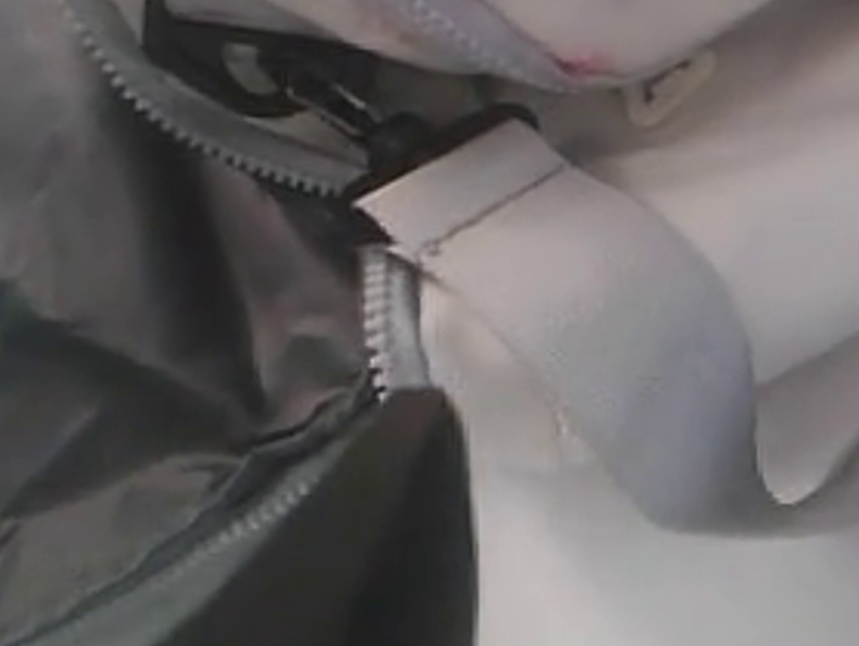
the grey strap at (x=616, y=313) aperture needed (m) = 0.037
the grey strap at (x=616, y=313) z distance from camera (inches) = 10.2
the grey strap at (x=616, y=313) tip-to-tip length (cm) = 8.6
